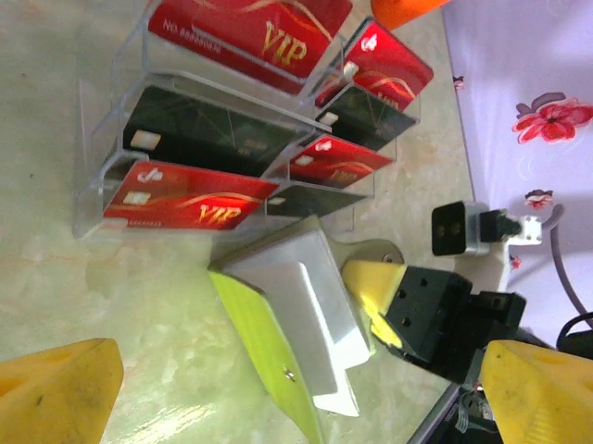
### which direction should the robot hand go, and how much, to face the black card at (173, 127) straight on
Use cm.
5.6 cm to the left and 3.2 cm up

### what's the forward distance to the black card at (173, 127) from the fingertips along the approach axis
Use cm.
8.7 cm

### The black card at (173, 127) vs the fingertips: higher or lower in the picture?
higher

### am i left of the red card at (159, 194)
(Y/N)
N

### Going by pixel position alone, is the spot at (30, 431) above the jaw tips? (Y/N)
N

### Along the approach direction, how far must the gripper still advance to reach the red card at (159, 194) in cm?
9.0 cm

